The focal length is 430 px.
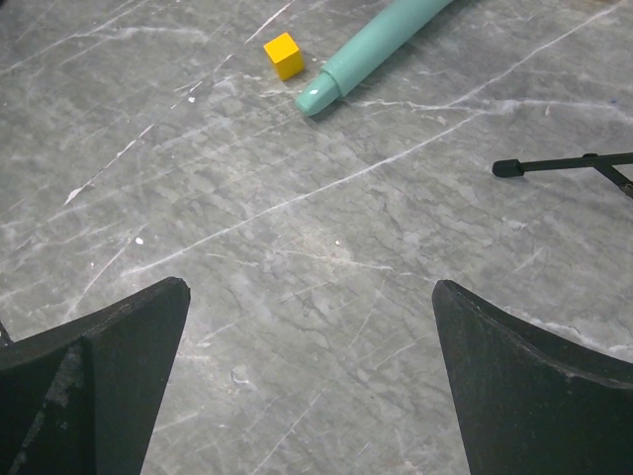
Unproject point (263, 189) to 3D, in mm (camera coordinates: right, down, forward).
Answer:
(-45, -41, 366)

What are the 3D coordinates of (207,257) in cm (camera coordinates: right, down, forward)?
(-9.0, 1.7, 35.6)

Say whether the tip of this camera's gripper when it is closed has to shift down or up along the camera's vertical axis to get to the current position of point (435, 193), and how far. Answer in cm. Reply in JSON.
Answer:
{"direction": "up", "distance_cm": 5.3}

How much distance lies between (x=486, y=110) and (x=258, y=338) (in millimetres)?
262

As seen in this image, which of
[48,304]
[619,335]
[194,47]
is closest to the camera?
[619,335]

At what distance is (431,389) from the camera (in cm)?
29.8

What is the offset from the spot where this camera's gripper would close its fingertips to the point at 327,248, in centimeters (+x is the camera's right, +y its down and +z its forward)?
(1.2, -0.9, 19.2)

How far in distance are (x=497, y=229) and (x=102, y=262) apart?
1.075 feet

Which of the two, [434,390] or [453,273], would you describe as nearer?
[434,390]

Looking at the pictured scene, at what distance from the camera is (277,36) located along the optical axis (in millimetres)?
413

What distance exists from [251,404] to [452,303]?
0.755 ft

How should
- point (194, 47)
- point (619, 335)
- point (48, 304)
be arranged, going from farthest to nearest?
point (194, 47) → point (48, 304) → point (619, 335)

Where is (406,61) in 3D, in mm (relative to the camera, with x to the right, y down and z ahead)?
(81, -157, 381)

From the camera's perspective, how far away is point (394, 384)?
0.994 ft

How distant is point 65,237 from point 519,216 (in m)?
0.385

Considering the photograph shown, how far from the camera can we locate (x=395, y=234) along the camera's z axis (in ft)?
1.101

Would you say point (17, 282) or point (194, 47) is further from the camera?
point (194, 47)

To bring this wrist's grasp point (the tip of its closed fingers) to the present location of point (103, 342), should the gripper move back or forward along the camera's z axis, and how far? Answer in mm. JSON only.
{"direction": "back", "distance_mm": 53}

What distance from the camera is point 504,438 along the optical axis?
9.1 centimetres

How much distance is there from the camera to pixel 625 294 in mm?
295

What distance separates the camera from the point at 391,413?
298 mm

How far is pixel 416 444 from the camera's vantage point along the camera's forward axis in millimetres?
289

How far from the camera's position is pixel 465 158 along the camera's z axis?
344 mm

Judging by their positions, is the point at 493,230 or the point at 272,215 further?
the point at 272,215

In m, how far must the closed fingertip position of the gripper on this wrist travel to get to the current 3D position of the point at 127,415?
0.066

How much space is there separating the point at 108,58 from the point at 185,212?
203 millimetres

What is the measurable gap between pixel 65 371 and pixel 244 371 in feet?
0.827
